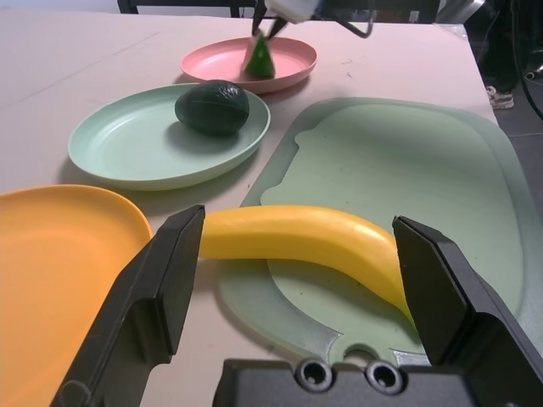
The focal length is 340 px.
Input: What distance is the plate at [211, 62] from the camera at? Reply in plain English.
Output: The range from the camera to the plate at [211, 62] is 50.2 centimetres.
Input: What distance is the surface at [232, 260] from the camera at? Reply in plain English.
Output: The range from the camera to the surface at [232, 260] is 21.6 centimetres.
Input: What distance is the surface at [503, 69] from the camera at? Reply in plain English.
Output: The range from the camera to the surface at [503, 69] is 193.4 centimetres.
